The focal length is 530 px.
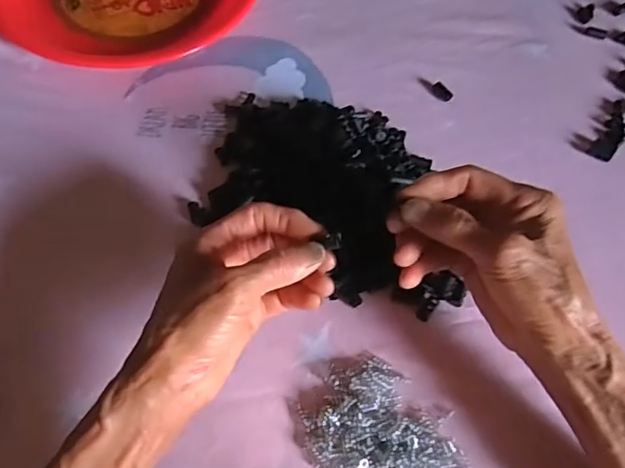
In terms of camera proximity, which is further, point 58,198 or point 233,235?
point 58,198

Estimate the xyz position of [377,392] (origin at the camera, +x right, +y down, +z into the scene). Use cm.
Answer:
(4.0, 10.0, 34.4)

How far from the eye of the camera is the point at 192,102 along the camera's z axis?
0.450 meters

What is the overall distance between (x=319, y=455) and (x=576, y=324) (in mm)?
164

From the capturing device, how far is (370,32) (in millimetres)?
514

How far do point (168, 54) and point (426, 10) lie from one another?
0.853ft

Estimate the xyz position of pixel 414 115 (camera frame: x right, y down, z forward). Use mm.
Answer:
(86, -103, 464)

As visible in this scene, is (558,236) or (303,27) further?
(303,27)

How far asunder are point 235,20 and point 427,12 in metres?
0.193

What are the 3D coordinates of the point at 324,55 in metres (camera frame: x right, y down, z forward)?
(0.010, -0.168, 0.493)

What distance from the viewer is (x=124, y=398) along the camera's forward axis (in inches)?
10.09

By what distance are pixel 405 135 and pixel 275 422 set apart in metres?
0.255

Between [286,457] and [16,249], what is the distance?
0.239m

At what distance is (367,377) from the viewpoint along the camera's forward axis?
1.136 ft

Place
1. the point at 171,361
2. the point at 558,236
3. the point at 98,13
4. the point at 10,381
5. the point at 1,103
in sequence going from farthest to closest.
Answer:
the point at 98,13 > the point at 1,103 > the point at 10,381 > the point at 558,236 > the point at 171,361

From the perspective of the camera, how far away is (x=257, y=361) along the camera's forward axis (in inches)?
13.73

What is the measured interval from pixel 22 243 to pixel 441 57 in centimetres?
39.7

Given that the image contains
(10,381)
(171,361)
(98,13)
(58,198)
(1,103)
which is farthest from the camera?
(98,13)

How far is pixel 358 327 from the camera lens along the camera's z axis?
0.372 m

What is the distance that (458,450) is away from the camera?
33.7 centimetres

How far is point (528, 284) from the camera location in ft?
0.943

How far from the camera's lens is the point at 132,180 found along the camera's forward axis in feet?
1.339

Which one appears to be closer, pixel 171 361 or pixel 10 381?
pixel 171 361
